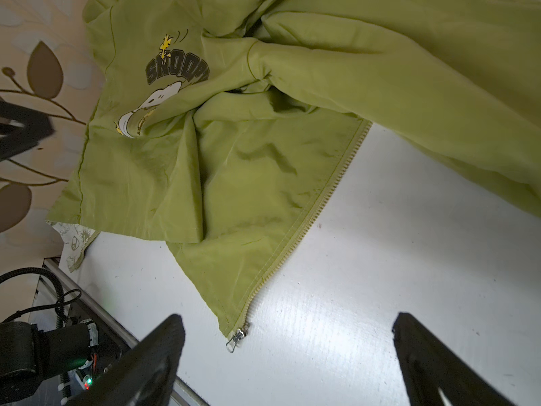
**Question:** what is distance of the spot at pixel (218, 362) to the camera
Use m.
**Answer:** roughly 0.281 meters

**Question:** The spot at pixel (322, 93) and the spot at pixel (218, 362): distance? Use m.
**Answer:** roughly 0.303 meters

**Question:** Guess how far the spot at pixel (322, 93) is from the lens. Use m.
**Answer:** roughly 0.202 meters

**Question:** Can you estimate how far the spot at pixel (91, 326) is from the spot at pixel (270, 26)? Use m.
**Answer:** roughly 0.509 meters

